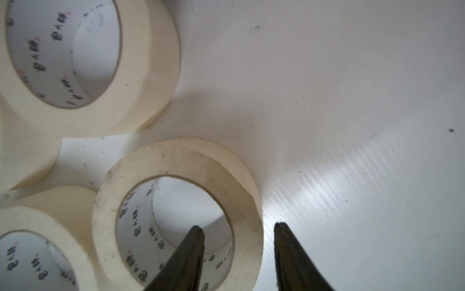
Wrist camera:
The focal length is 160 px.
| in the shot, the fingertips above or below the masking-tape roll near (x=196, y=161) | below |
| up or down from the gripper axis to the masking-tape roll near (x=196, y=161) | up |
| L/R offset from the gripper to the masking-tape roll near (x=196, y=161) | left 3 centimetres |
